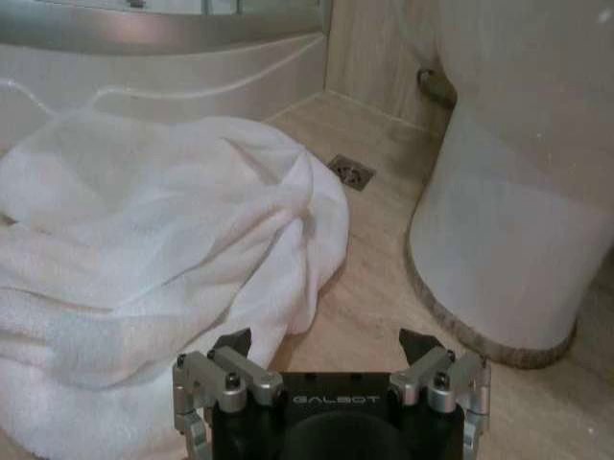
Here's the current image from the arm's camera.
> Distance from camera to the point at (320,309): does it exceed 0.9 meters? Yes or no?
No
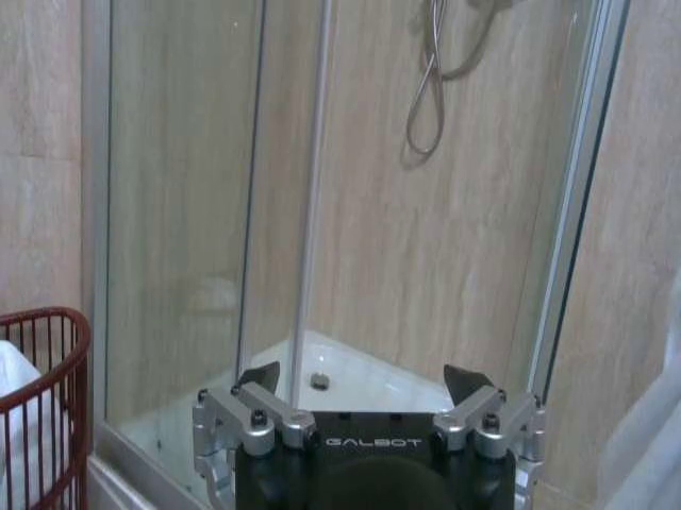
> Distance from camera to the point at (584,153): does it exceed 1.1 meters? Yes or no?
No
